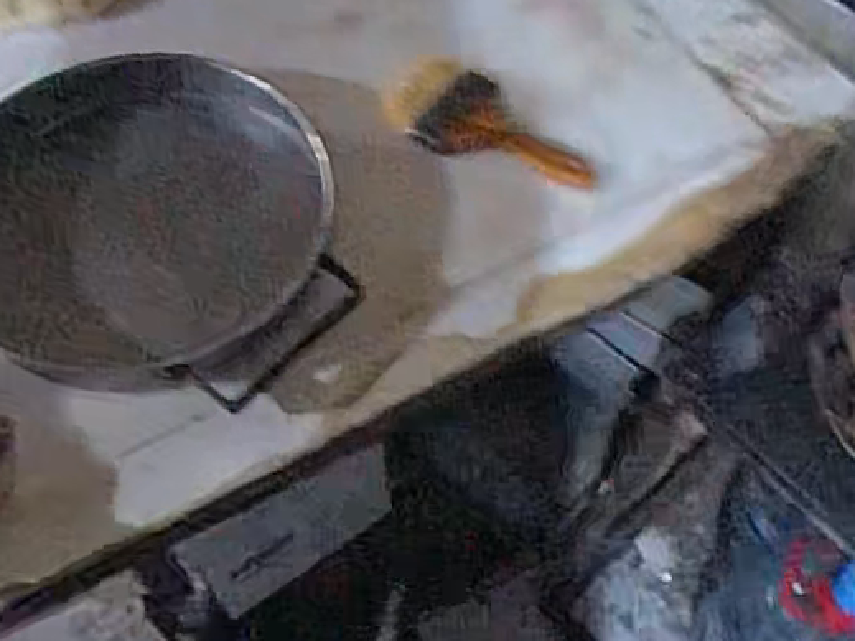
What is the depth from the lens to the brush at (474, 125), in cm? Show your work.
Opposite edges: (390, 90), (598, 181)
Physical span parallel to the image plane: about 21.0 cm
Apparent span = sqrt((598 - 390)^2 + (181 - 90)^2) = 227 px
Focal length: about 920 px
Distance = focal length * physical span / apparent span = 920 * 21.0 / 227 = 85.1 cm
